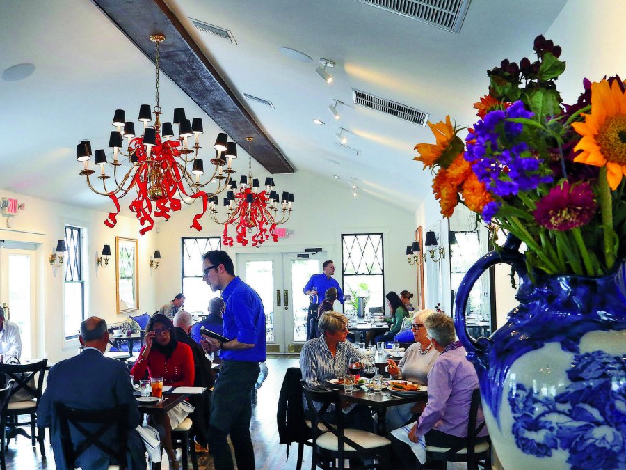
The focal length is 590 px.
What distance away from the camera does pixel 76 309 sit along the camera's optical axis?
35.3 feet

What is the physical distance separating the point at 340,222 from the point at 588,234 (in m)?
12.4

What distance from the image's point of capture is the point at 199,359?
541cm

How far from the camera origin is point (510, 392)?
901 mm

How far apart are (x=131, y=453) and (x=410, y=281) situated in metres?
9.81

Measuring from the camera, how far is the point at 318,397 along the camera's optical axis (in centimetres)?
415

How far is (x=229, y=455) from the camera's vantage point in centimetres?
439

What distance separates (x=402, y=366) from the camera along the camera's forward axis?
197 inches

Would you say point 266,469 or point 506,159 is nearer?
point 506,159

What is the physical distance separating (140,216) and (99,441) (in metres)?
1.46

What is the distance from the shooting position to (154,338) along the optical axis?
511 cm

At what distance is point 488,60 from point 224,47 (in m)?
3.06

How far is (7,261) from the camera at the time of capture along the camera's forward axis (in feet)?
29.2

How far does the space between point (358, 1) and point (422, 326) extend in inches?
112

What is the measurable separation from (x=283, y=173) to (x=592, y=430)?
12898mm

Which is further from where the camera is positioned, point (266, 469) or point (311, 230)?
point (311, 230)

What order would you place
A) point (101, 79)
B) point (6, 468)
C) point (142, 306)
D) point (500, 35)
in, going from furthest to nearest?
point (142, 306)
point (101, 79)
point (6, 468)
point (500, 35)

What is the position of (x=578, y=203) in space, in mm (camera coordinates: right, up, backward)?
(372, 44, -807)

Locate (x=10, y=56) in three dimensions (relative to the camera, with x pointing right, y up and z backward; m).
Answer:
(-2.71, 1.60, -5.46)

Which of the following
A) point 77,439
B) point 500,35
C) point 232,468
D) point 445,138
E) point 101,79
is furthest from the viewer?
point 101,79

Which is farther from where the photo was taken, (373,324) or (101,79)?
(373,324)

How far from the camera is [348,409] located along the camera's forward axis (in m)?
4.65

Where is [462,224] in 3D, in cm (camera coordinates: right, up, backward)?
(155, 11, -606)
